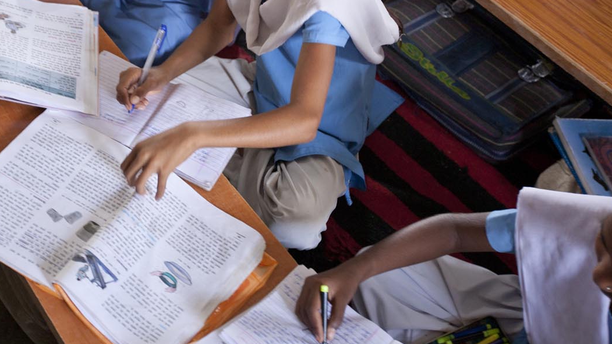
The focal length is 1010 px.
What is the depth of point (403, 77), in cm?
212.2
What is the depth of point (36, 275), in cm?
121.8
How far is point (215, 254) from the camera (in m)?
1.263
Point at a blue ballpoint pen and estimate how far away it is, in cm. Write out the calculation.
Position in the image: (152, 56)
Edges: (130, 112), (164, 25)
Span in pixels = √((164 - 130)² + (112 - 25)²) = 93 px
Physical span ≈ 13.3 cm
Distance from the camera = focal length × physical span / span in pixels = 1010 × 13.3 / 93 = 144.4 cm
